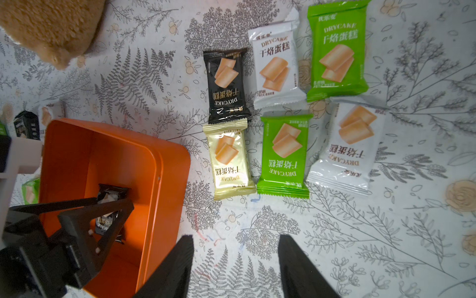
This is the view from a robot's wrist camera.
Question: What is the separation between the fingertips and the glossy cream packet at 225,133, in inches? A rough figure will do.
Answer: The glossy cream packet at 225,133 lies roughly 4 inches from the fingertips.

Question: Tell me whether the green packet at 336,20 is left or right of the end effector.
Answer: Relative to my fingers, the green packet at 336,20 is on my right.

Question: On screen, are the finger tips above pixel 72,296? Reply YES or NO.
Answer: YES.

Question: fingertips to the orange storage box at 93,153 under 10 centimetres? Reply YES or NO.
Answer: NO

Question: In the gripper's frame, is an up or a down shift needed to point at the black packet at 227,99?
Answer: In the gripper's own frame, the vertical direction toward the black packet at 227,99 is up.

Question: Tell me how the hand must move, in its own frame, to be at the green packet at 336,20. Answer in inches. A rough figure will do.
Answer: The fingertips will meet the green packet at 336,20 after a gripper-frame move of 4 inches right, 5 inches up and 5 inches forward.

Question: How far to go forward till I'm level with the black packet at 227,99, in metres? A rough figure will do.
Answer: Depth-wise, along the approach, the black packet at 227,99 lies in front of the fingers by 0.13 metres.

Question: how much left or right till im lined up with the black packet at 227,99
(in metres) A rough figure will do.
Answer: The left/right displacement of the black packet at 227,99 relative to the tool tip is 0.01 metres left.

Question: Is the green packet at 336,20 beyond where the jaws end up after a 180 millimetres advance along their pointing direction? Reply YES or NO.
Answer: NO

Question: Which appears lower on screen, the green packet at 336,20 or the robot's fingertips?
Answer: In the photo, the robot's fingertips appear lower than the green packet at 336,20.

